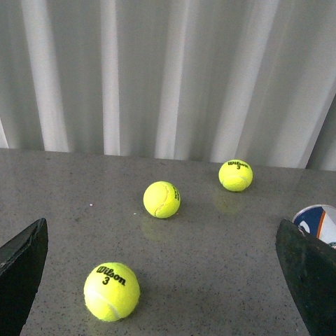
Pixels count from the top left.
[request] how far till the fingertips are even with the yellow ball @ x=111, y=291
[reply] 131 mm.
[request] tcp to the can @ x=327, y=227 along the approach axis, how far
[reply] 194 mm.
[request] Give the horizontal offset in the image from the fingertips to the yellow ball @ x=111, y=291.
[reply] Left 35 mm.
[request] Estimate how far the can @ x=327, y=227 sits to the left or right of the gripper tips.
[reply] Right 239 mm.
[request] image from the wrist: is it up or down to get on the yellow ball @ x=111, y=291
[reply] Down.
